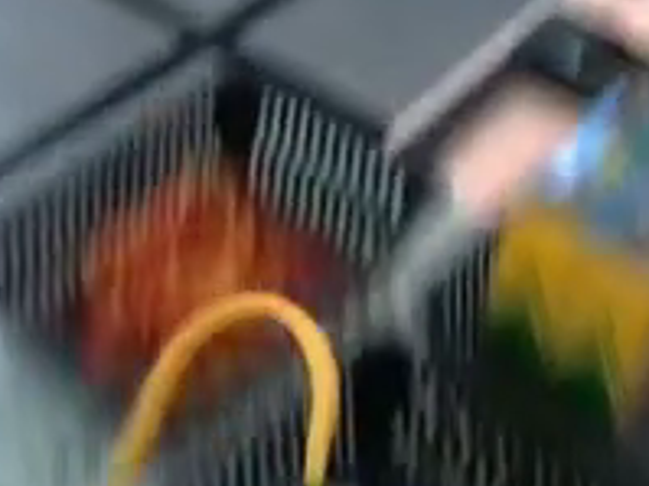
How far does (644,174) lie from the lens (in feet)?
1.117

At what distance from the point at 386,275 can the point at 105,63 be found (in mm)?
1875

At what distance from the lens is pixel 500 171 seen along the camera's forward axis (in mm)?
724

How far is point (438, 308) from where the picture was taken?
35.6 centimetres

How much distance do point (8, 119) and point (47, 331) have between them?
175.4cm

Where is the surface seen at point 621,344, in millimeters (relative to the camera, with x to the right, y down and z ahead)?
(91, 32, 334)

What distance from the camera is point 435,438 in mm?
354

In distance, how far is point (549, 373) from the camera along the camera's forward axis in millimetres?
346

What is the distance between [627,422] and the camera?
386mm

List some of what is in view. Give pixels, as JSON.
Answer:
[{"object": "thin yellow-orange rubber band", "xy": [236, 308]}]

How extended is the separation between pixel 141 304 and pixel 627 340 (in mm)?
171

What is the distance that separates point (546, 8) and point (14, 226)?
535 millimetres

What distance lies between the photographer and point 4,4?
229.3cm

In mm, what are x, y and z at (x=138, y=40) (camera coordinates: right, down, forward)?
(-390, -414, 2214)

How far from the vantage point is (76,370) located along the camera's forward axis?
35.0 centimetres
